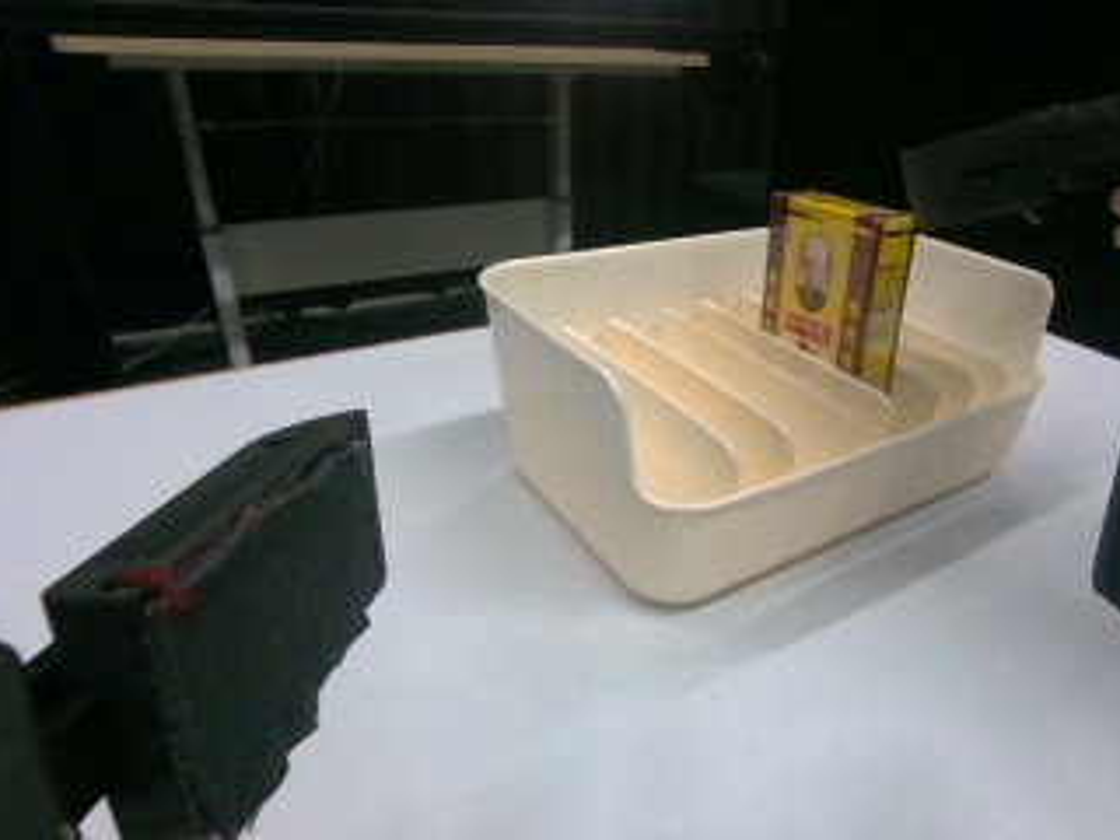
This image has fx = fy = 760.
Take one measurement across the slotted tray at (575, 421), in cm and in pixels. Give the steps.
Physical span: about 24.1 cm
Edge pixels: (511, 443), (1046, 376)
Span in the image = sqrt((1046 - 511)^2 + (443 - 376)^2) = 539 px
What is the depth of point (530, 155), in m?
2.142
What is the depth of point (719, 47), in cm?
135.3
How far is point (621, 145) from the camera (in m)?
2.441
